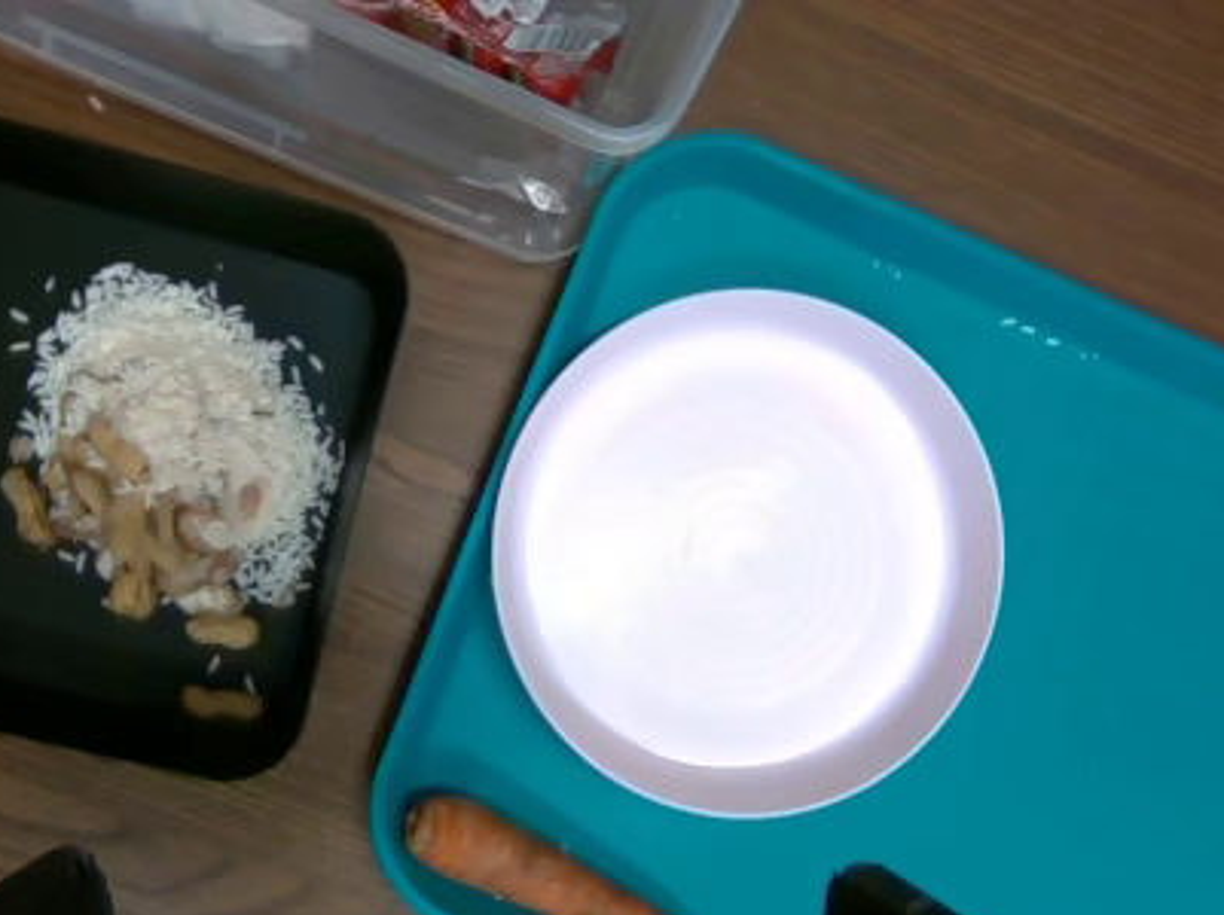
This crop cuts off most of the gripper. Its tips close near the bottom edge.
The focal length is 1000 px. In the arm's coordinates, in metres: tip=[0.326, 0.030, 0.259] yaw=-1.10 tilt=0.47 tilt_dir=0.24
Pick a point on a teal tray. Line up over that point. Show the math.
Teal tray: at (1201, 611)
Spot straight below the gripper: (382, 647)
Offset right in the picture ≈ 0.323 m
Offset up in the picture ≈ 0.014 m
Picture right, in the arm's axes = (cos(yaw), sin(yaw)) = (cos(-1.10), sin(-1.10)) = (0.454, -0.891)
Picture up, in the arm's axes = (-sin(yaw), cos(yaw)) = (0.891, 0.454)
Move = offset right * picture right + offset up * picture up = 0.323 * (0.454, -0.891) + 0.014 * (0.891, 0.454) = (0.159, -0.281) m
Goal = tip + move = (0.326, 0.030) + (0.159, -0.281) = (0.485, -0.251) m
Distance to move = sqrt(0.159^2 + (-0.281)^2) = 0.323 m
Lined up already (within 0.02 m)? 0.323 >= 0.02, so no
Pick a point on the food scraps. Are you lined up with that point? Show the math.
Food scraps: at (169, 486)
Spot straight below the gripper: (382, 647)
Offset right in the picture ≈ -0.073 m
Offset up in the picture ≈ 0.056 m
Picture right, in the arm's axes = (cos(yaw), sin(yaw)) = (cos(-1.10), sin(-1.10)) = (0.454, -0.891)
Picture up, in the arm's axes = (-sin(yaw), cos(yaw)) = (0.891, 0.454)
Move = offset right * picture right + offset up * picture up = -0.073 * (0.454, -0.891) + 0.056 * (0.891, 0.454) = (0.017, 0.090) m
Goal = tip + move = (0.326, 0.030) + (0.017, 0.090) = (0.343, 0.120) m
Distance to move = sqrt(0.017^2 + 0.090^2) = 0.092 m
Lined up (within 0.02 m)? 0.092 >= 0.02, so no
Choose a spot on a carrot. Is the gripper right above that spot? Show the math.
Carrot: at (554, 879)
Spot straight below the gripper: (382, 647)
Offset right in the picture ≈ 0.059 m
Offset up in the picture ≈ -0.078 m
Picture right, in the arm's axes = (cos(yaw), sin(yaw)) = (cos(-1.10), sin(-1.10)) = (0.454, -0.891)
Picture up, in the arm's axes = (-sin(yaw), cos(yaw)) = (0.891, 0.454)
Move = offset right * picture right + offset up * picture up = 0.059 * (0.454, -0.891) + (-0.078) * (0.891, 0.454) = (-0.043, -0.088) m
Goal = tip + move = (0.326, 0.030) + (-0.043, -0.088) = (0.283, -0.058) m
Distance to move = sqrt((-0.043)^2 + (-0.088)^2) = 0.098 m
Lined up (within 0.02 m)? 0.098 >= 0.02, so no
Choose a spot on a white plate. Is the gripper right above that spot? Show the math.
White plate: at (749, 550)
Spot straight below the gripper: (382, 647)
Offset right in the picture ≈ 0.134 m
Offset up in the picture ≈ 0.037 m
Picture right, in the arm's axes = (cos(yaw), sin(yaw)) = (cos(-1.10), sin(-1.10)) = (0.454, -0.891)
Picture up, in the arm's axes = (-sin(yaw), cos(yaw)) = (0.891, 0.454)
Move = offset right * picture right + offset up * picture up = 0.134 * (0.454, -0.891) + 0.037 * (0.891, 0.454) = (0.094, -0.103) m
Goal = tip + move = (0.326, 0.030) + (0.094, -0.103) = (0.420, -0.073) m
Distance to move = sqrt(0.094^2 + (-0.103)^2) = 0.139 m
Lined up (within 0.02 m)? 0.139 >= 0.02, so no
